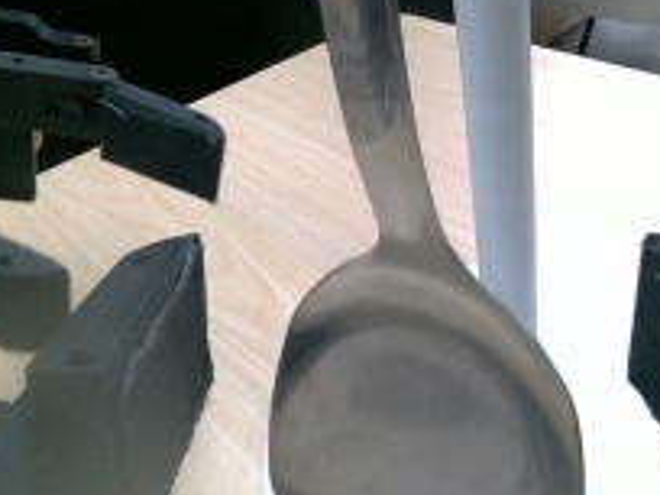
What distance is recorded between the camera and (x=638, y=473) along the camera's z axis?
25.6 centimetres

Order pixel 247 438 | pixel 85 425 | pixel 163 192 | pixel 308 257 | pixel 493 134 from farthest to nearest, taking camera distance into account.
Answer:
pixel 163 192 > pixel 308 257 > pixel 247 438 > pixel 493 134 > pixel 85 425

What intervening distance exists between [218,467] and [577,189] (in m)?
0.263

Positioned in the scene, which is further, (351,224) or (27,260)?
(351,224)

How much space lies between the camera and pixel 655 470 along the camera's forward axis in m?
0.256

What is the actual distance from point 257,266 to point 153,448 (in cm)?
34.5

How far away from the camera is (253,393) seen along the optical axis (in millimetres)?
342

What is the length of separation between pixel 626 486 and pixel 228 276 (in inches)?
9.72

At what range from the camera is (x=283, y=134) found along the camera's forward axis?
0.554 meters

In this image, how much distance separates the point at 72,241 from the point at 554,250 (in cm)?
31.4

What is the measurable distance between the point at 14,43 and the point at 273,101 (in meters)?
0.392

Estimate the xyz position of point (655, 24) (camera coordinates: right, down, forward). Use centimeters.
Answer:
(72.6, -49.8, 152.6)

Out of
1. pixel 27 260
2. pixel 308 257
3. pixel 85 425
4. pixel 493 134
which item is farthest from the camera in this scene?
pixel 308 257

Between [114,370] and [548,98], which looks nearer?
[114,370]

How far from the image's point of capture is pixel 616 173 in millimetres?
427

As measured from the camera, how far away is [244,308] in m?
0.393

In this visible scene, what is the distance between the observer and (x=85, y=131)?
0.705 ft

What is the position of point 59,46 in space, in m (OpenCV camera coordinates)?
(-0.083, -0.062, 0.220)

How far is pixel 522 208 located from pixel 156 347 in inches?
5.93

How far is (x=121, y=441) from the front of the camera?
0.230ft

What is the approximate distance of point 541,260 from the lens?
1.241 feet

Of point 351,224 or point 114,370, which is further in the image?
point 351,224

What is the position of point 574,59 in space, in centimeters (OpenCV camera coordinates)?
(19.9, -15.2, 56.0)
